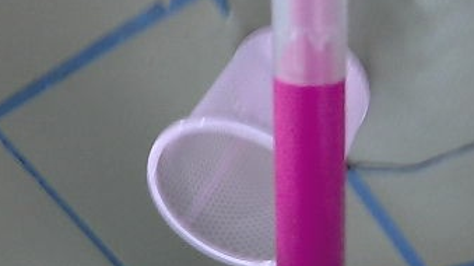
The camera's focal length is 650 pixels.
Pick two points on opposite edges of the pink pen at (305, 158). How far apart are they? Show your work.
Physical size ≈ 1.5 cm
Opposite edges: (274, 158), (344, 158)
Size in the image = 344 - 274 = 70 px
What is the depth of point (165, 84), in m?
0.411
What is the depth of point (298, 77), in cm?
13.0
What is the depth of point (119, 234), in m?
0.513
